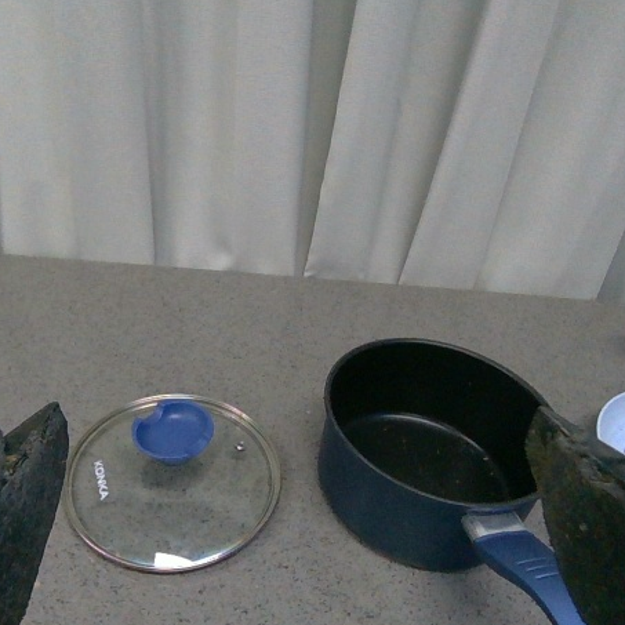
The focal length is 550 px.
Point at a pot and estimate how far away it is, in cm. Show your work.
Position in the image: (425, 472)
Edges: (429, 570), (522, 379)
Apparent size = sqrt((522 - 429)^2 + (570 - 379)^2) = 212 px
True size ≈ 15.9 cm
Depth = focal length * true size / apparent size = 550 * 15.9 / 212 = 41.2 cm
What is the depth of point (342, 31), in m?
0.574
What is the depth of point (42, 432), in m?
0.086
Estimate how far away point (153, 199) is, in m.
0.695
